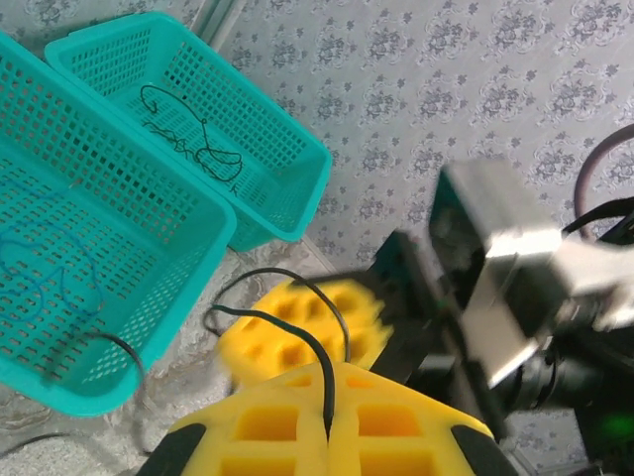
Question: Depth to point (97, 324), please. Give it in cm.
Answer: 38.9 centimeters

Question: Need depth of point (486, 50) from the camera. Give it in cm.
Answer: 51.6 centimeters

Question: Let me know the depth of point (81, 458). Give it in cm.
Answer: 32.8 centimeters

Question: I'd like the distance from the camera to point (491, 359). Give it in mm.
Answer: 158 millimeters

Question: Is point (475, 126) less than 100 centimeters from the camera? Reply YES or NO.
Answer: YES

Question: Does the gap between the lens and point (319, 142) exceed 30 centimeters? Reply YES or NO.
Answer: YES

